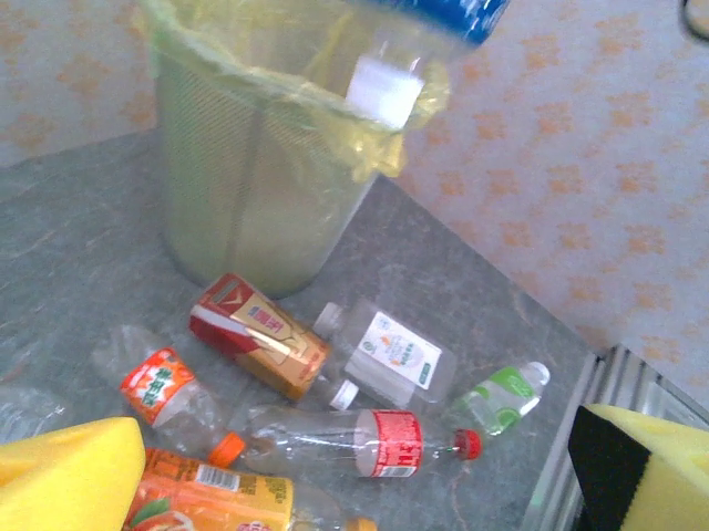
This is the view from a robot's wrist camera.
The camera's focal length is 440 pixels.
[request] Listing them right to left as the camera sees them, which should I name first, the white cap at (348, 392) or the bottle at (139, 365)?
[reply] The white cap.
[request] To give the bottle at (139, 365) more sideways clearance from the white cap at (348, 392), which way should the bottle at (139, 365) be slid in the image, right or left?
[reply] Left.
